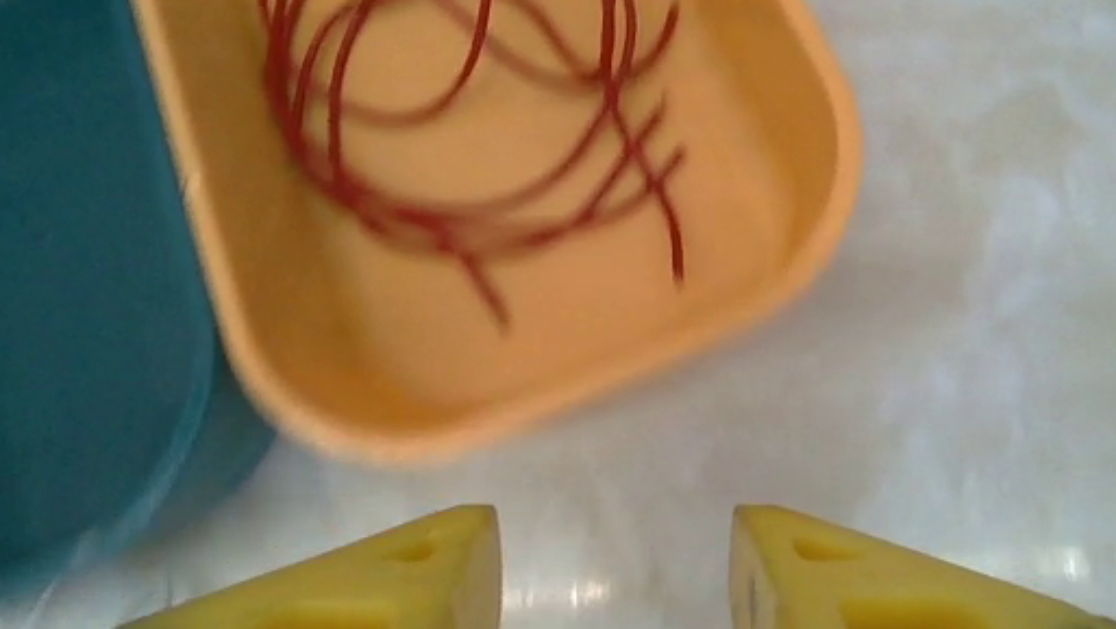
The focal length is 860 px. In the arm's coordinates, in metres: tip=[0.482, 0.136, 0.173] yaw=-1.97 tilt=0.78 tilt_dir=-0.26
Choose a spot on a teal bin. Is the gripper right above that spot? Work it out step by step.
Teal bin: pixel (85, 423)
Where the gripper would land: (692, 525)
Gap right in the image ≈ -0.193 m
Gap up in the image ≈ 0.031 m
Image right, in the arm's axes = (cos(yaw), sin(yaw)) = (cos(-1.97), sin(-1.97)) = (-0.389, -0.921)
Image up, in the arm's axes = (-sin(yaw), cos(yaw)) = (0.921, -0.389)
Move = gap right × image right + gap up × image up = -0.193 × (-0.389, -0.921) + 0.031 × (0.921, -0.389) = (0.104, 0.166) m
Target = tip + move = (0.482, 0.136) + (0.104, 0.166) = (0.586, 0.302) m
Distance to move = √(0.104² + 0.166²) = 0.196 m
Lined up (within 0.02 m)? 0.196 ≥ 0.02, so no
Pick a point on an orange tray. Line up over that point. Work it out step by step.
Orange tray: pixel (366, 344)
Where the gripper would land: (692, 525)
Gap right in the image ≈ -0.097 m
Gap up in the image ≈ 0.053 m
Image right, in the arm's axes = (cos(yaw), sin(yaw)) = (cos(-1.97), sin(-1.97)) = (-0.389, -0.921)
Image up, in the arm's axes = (-sin(yaw), cos(yaw)) = (0.921, -0.389)
Move = gap right × image right + gap up × image up = -0.097 × (-0.389, -0.921) + 0.053 × (0.921, -0.389) = (0.087, 0.069) m
Target = tip + move = (0.482, 0.136) + (0.087, 0.069) = (0.569, 0.205) m
Distance to move = √(0.087² + 0.069²) = 0.111 m
Lined up already (within 0.02 m)? 0.111 ≥ 0.02, so no
